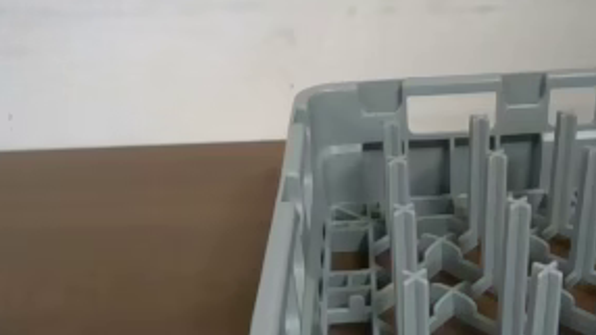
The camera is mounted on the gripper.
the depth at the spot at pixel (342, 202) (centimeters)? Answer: 47.3 centimeters
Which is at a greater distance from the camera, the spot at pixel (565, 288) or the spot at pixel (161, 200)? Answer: The spot at pixel (161, 200)
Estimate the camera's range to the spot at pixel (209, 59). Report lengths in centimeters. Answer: 62.1 centimeters
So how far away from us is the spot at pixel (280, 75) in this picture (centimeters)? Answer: 61.9 centimeters
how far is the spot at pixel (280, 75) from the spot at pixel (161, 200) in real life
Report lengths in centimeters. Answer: 15.5 centimeters
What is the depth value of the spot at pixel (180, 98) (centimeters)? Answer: 64.1 centimeters
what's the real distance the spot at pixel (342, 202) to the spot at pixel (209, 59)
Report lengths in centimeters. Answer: 21.9 centimeters
